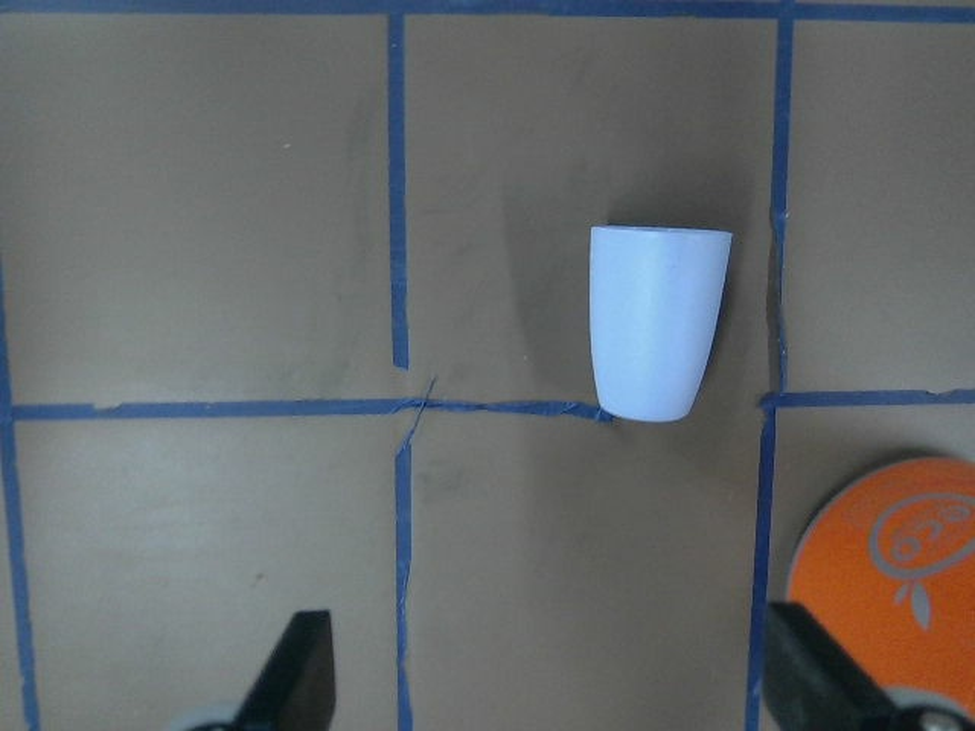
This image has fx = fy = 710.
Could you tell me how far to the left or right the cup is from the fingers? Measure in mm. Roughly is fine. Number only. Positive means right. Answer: +73
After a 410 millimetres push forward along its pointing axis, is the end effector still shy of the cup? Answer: No.
